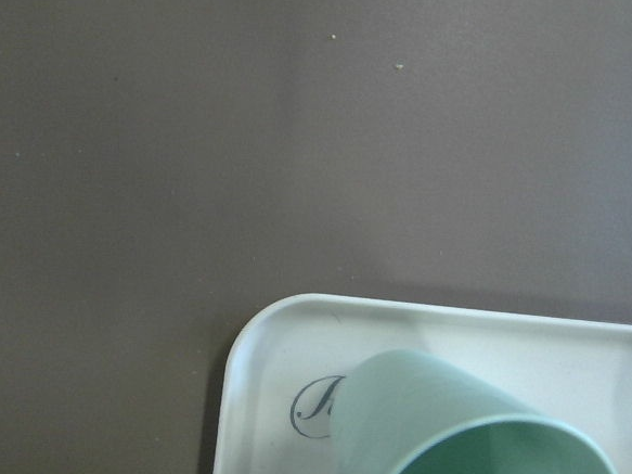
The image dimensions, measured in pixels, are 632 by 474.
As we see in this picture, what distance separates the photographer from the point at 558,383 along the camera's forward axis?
0.23 meters

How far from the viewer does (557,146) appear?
23.5 centimetres

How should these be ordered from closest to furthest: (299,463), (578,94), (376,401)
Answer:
(376,401)
(299,463)
(578,94)

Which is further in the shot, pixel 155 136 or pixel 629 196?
pixel 629 196

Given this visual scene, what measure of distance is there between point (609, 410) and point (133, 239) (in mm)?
230

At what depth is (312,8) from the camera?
0.710ft

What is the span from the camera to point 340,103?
8.60 inches

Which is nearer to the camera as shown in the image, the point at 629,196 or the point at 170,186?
the point at 170,186

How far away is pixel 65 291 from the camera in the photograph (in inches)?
7.88

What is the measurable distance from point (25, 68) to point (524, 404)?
252mm

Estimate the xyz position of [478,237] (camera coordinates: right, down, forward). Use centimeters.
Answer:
(7.3, 0.0, 22.9)

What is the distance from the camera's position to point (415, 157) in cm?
22.4

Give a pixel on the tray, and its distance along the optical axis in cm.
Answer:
[278,349], 21.3 cm

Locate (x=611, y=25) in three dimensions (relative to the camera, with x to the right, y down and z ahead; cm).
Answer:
(14.0, -10.0, 23.9)

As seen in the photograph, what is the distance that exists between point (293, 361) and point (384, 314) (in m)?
0.04

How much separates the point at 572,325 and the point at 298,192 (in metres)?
0.14

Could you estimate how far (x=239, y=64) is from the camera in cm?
21.1

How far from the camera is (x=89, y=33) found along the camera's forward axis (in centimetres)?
20.1
